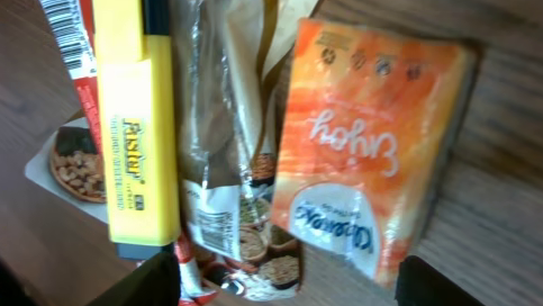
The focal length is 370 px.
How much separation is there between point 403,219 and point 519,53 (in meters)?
0.060

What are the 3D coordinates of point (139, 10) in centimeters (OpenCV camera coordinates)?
(-4.1, -4.4, 11.4)

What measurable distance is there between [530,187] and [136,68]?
0.426 feet

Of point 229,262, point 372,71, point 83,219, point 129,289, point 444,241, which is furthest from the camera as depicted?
point 83,219

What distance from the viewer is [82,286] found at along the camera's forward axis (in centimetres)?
30.1

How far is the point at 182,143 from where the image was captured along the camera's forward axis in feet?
0.440

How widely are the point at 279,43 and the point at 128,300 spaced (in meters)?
0.101

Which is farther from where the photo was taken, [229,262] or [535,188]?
[229,262]

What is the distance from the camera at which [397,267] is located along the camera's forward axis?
112 millimetres

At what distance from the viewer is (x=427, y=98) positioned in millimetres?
94

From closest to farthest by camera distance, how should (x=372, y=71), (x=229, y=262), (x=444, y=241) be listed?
(x=372, y=71) < (x=444, y=241) < (x=229, y=262)

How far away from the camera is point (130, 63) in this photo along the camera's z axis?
4.70 inches

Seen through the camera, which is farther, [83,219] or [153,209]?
[83,219]

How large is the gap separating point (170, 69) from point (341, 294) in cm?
11.5

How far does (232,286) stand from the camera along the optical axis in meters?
0.176

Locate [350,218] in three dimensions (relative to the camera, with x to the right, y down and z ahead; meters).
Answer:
(0.025, 0.021, 0.115)

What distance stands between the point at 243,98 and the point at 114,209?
6.2 centimetres

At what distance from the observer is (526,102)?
0.103 meters

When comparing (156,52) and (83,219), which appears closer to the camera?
(156,52)

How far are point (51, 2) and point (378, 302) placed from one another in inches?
6.70

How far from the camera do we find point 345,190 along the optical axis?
0.372ft

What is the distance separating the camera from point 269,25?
0.131m

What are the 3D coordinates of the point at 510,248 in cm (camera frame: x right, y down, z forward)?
(7.8, 3.1, 11.5)
